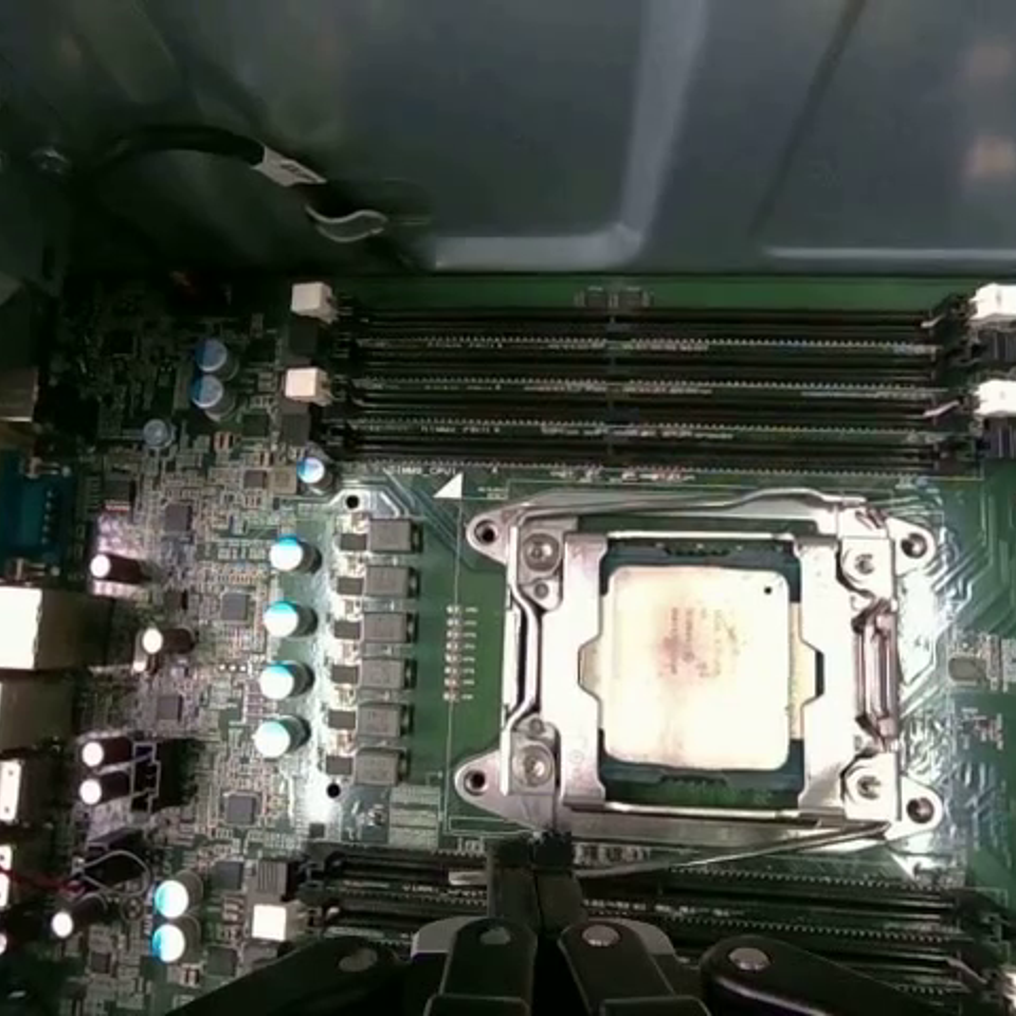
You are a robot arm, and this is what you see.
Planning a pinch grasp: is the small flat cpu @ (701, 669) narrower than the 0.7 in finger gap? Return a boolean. False
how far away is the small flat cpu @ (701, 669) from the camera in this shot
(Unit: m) Around 0.177 m.
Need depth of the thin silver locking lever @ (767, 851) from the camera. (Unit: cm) Close to 17.6 cm.
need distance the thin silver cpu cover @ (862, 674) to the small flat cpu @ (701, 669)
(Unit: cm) Estimated: 3.4 cm.
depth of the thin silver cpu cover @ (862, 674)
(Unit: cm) 17.5 cm, roughly.
